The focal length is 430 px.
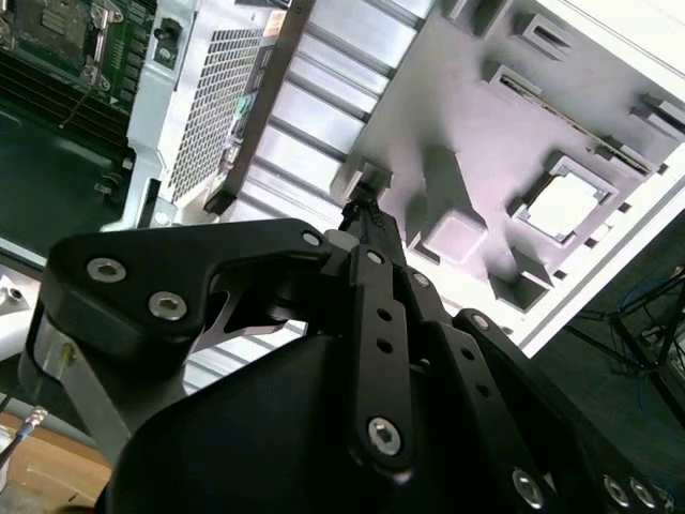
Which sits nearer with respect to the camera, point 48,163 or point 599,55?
point 599,55

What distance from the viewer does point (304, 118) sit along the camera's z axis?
0.361m

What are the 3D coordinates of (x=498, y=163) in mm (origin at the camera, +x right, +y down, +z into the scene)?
(131, -75, 352)

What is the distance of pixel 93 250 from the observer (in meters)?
0.078

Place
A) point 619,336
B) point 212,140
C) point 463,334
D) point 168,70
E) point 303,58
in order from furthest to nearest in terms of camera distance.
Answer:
point 619,336, point 303,58, point 212,140, point 168,70, point 463,334

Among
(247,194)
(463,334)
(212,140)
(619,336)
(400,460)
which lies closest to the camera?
(400,460)

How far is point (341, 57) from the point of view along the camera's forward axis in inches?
13.13

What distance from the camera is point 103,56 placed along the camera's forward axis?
33.5 cm

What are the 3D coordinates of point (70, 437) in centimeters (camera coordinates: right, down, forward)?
(-58.2, 39.5, 90.0)

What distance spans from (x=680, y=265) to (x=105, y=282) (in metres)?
1.576

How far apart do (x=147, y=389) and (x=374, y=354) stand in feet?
0.134

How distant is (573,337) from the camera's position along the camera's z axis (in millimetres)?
1403

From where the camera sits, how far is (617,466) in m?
0.086

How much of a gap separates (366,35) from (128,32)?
184mm

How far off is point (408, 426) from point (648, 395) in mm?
1853

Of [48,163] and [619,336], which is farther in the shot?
[619,336]

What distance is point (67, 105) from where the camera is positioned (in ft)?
1.176

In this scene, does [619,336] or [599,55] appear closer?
[599,55]

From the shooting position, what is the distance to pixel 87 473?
0.892 meters

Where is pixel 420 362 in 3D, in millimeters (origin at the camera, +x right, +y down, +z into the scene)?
(19, 26, 103)

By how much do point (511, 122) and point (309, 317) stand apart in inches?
11.34

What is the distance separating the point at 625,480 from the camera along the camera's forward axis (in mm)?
83

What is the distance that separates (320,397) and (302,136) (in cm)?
32.1
